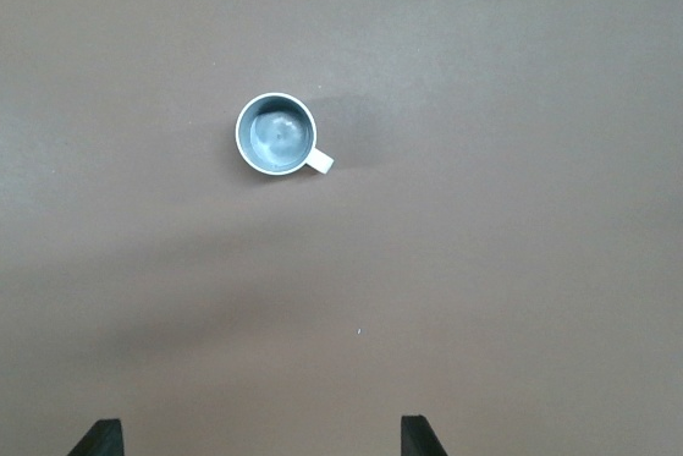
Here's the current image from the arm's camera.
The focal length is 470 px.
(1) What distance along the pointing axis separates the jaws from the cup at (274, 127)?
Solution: Around 41.6 cm forward.
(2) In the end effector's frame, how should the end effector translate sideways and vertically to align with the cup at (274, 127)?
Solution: Shift 1.0 cm left and 16.0 cm up.
